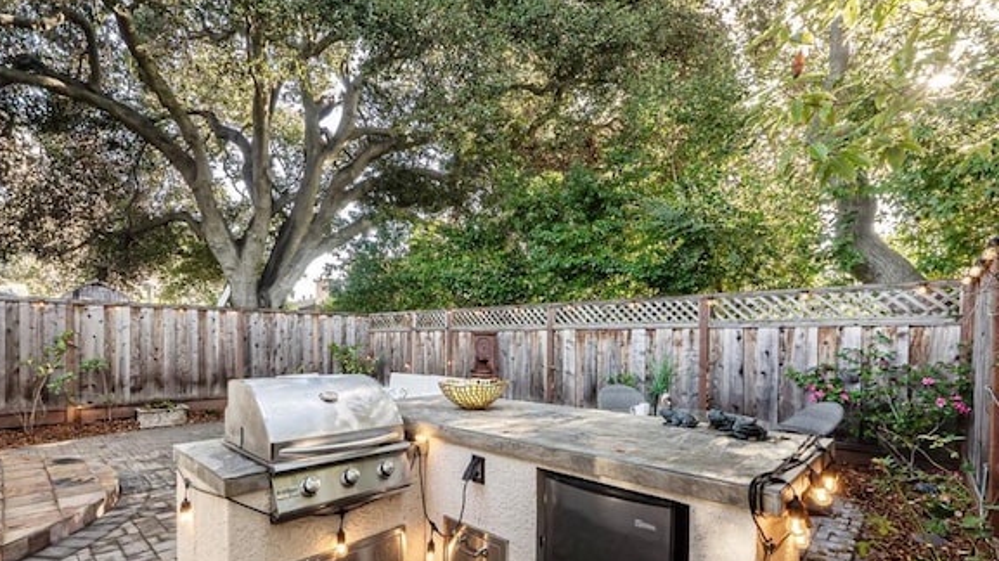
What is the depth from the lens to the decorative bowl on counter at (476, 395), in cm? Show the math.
Edge pixels: (438, 386), (505, 386)
Real size across the line of sight: about 37.3 cm
Size in the image = 505 - 438 = 67 px
Focal length: about 470 px
Depth = focal length * real size / size in the image = 470 * 37.3 / 67 = 261.7 cm
